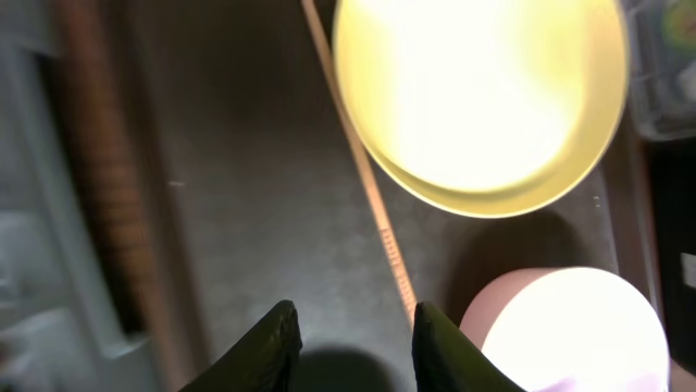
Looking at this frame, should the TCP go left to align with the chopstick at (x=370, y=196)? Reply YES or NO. NO
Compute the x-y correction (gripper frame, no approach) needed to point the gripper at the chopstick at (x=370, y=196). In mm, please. Go 12 mm right and 21 mm down.
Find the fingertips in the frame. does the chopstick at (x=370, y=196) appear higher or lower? In the frame, the chopstick at (x=370, y=196) appears higher than the fingertips.
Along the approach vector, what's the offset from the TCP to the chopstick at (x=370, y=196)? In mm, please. 120 mm or so.
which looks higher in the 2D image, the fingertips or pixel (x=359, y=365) In the 2D image, the fingertips appear higher than pixel (x=359, y=365).
